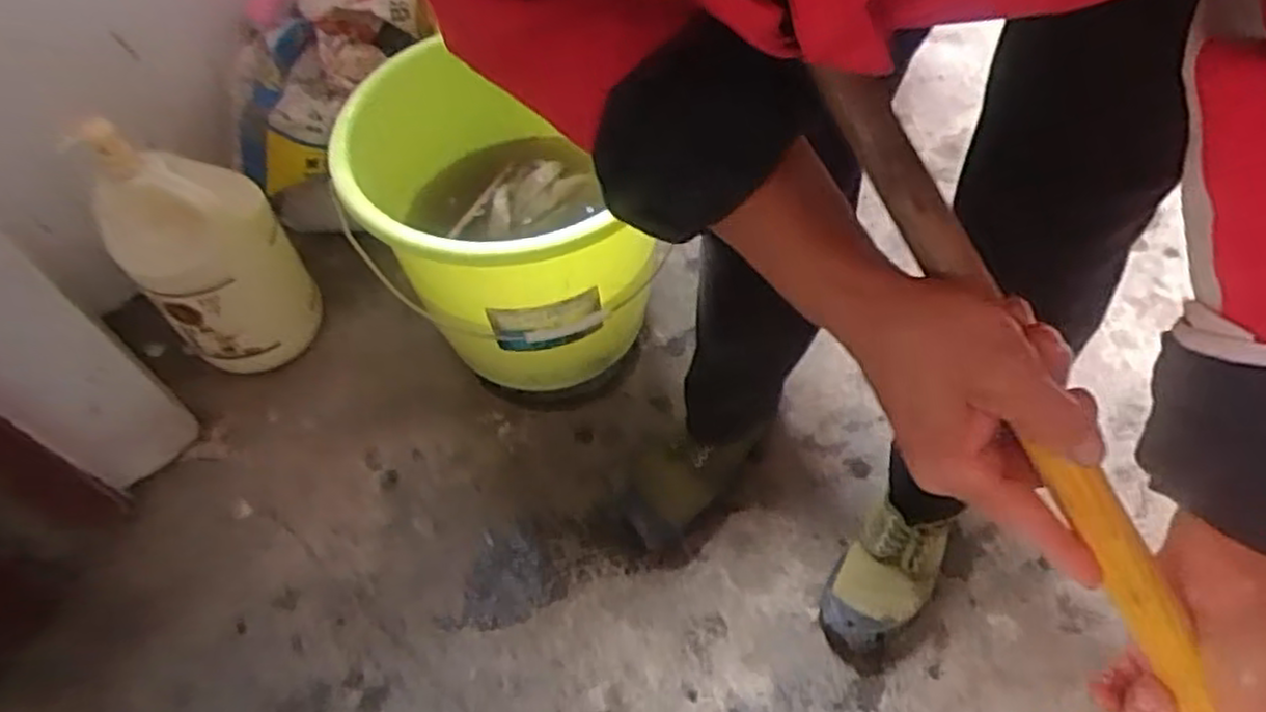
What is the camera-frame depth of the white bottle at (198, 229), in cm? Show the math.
Edge pixels: (90, 118), (297, 358)
Physical size parallel to the image plane: about 36.7 cm
Size in pixels = sqrt((297 - 90)^2 + (358 - 118)^2) = 317 px
Focal length: about 780 px
Distance from the camera = focal length * physical size / size in pixels = 780 * 36.7 / 317 = 90.3 cm
